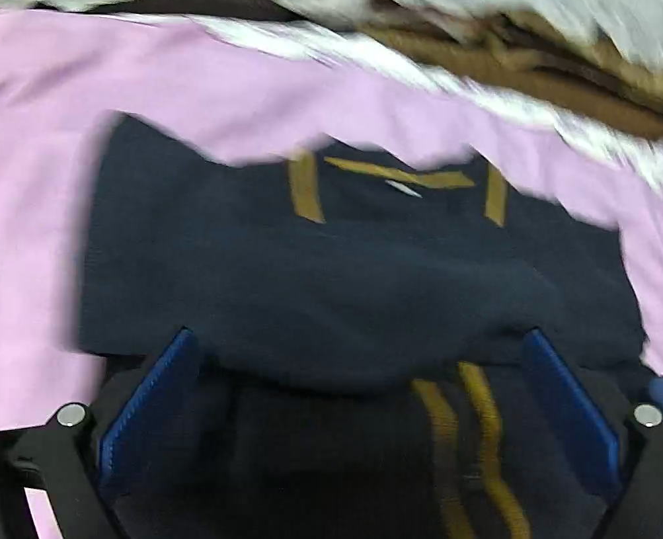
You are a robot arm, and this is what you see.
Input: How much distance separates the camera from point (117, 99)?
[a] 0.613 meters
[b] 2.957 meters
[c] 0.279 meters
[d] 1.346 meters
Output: c
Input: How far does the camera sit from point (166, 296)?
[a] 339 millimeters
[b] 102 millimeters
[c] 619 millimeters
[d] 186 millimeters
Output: d
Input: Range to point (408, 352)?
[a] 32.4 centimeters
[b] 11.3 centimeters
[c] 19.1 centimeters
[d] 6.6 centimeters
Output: c
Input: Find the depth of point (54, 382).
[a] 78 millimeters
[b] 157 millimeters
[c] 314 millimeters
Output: b
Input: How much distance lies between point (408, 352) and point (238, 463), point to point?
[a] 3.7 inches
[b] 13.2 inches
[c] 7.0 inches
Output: a
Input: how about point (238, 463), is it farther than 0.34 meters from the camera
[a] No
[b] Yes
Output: a
